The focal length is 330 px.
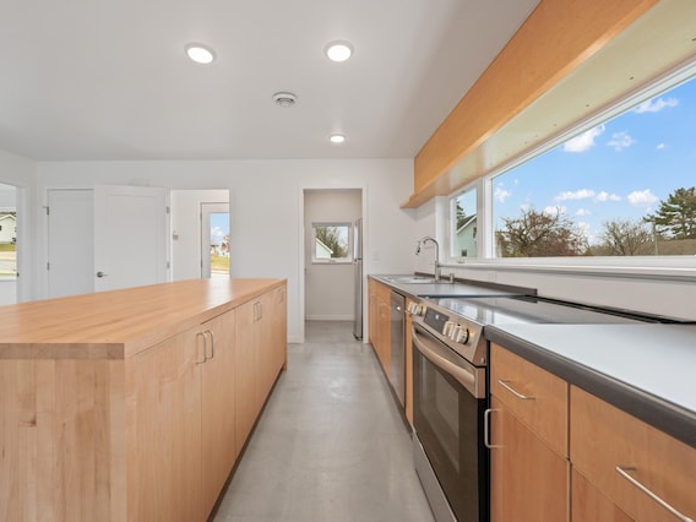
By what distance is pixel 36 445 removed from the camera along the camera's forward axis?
0.67 m

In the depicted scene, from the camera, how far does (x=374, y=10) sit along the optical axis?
68.9 inches

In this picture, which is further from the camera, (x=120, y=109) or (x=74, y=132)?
(x=74, y=132)

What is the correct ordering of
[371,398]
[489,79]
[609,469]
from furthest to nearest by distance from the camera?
[371,398], [489,79], [609,469]

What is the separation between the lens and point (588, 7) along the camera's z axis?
121 cm

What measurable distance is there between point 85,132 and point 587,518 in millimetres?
4605

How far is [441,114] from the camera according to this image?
301 cm

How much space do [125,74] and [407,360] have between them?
9.04ft

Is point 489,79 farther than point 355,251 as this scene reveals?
No

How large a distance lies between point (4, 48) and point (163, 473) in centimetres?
277

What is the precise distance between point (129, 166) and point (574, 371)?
519 centimetres

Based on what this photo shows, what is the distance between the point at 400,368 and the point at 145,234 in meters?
3.70

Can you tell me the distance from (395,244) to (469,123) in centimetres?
211

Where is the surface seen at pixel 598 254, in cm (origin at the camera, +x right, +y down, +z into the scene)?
(116, -3, 161)

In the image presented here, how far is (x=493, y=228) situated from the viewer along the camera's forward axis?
2845mm

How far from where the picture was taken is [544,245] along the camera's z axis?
2.06m

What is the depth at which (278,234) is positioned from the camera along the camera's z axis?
14.2ft

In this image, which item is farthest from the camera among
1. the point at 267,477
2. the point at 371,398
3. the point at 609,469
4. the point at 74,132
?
the point at 74,132

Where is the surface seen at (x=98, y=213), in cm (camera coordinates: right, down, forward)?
(-311, -59, 395)

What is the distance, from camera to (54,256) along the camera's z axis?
14.1ft

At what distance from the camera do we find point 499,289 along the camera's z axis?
2.15 meters

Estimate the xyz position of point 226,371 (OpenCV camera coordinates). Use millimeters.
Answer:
(-526, 476, 1391)

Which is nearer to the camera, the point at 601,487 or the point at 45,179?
the point at 601,487
